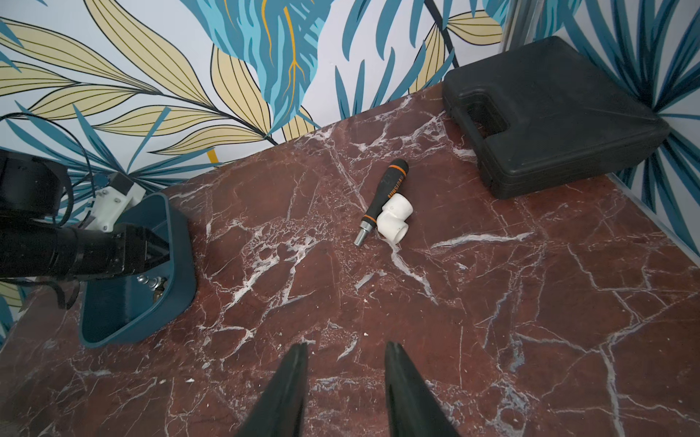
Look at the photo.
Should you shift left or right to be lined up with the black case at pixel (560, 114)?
Right
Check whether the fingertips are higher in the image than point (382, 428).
Yes
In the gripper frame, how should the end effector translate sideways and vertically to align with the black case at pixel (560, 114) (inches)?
Right 11.3in, up 2.1in
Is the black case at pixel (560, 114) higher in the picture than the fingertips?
Yes
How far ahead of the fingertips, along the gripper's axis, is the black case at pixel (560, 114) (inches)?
11.3in
